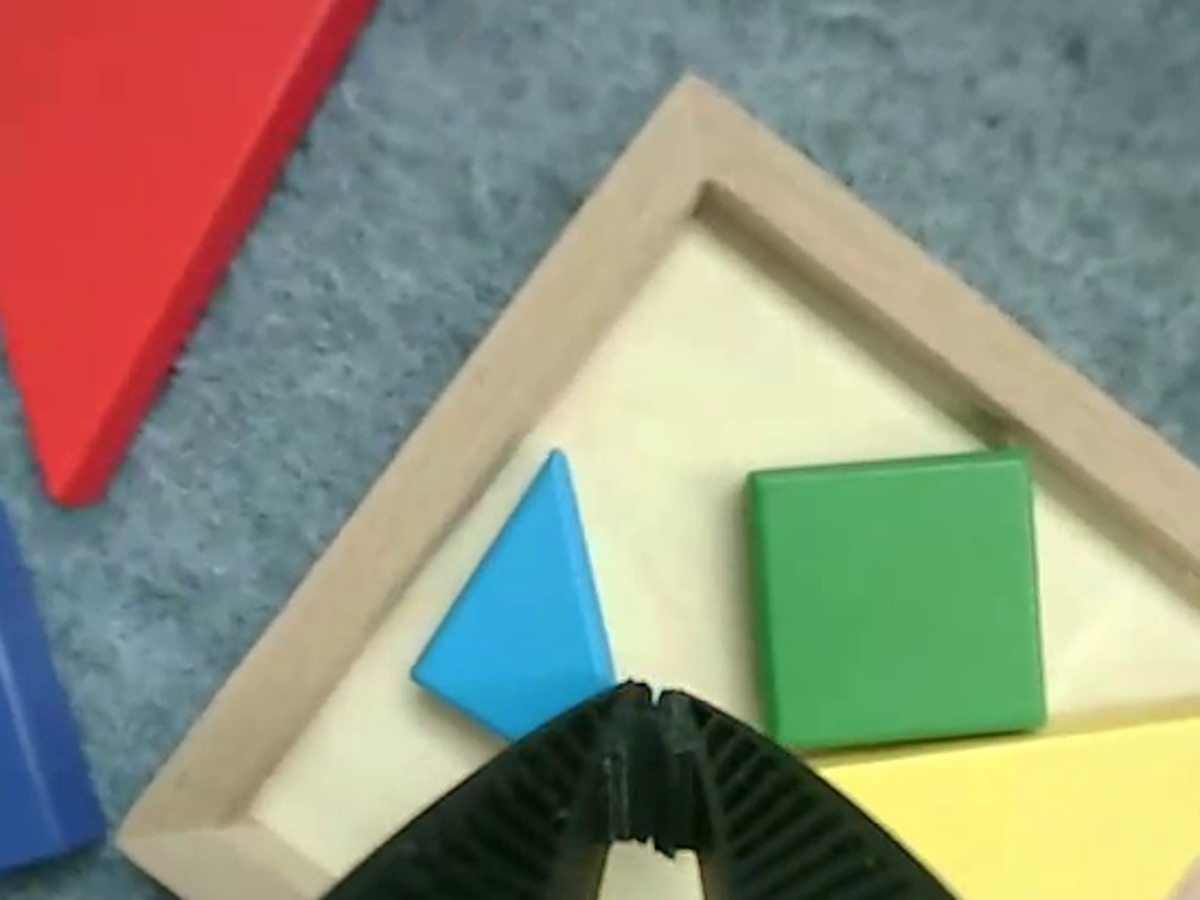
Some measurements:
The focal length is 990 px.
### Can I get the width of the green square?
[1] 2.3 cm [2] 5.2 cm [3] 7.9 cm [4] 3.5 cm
4

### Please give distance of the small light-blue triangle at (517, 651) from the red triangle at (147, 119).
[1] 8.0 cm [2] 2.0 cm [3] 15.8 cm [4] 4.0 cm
1

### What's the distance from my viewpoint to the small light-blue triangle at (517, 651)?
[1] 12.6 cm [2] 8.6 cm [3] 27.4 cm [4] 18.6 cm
1

